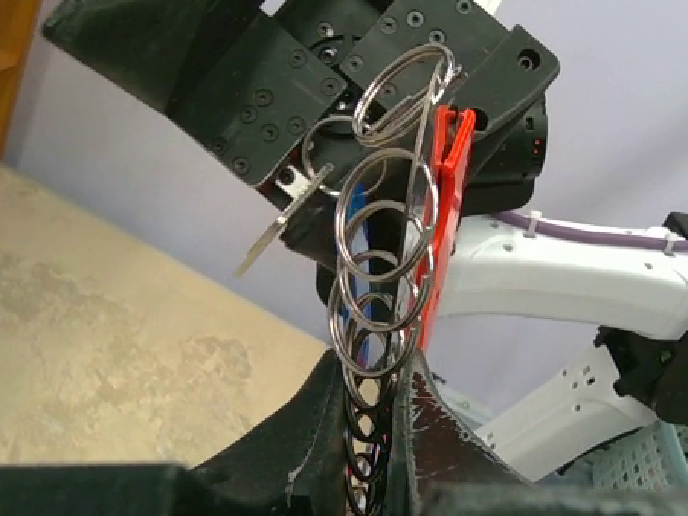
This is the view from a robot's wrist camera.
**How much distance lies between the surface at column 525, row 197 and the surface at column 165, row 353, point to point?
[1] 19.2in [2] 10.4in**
[1]

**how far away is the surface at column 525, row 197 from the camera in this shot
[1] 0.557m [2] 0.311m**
[2]

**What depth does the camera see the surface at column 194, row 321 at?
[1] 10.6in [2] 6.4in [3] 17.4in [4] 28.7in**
[4]

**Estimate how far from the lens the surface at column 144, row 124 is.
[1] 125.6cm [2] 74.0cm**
[2]

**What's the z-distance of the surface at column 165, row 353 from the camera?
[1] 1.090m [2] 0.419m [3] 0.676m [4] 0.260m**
[3]

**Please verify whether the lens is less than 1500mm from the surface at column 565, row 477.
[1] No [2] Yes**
[2]

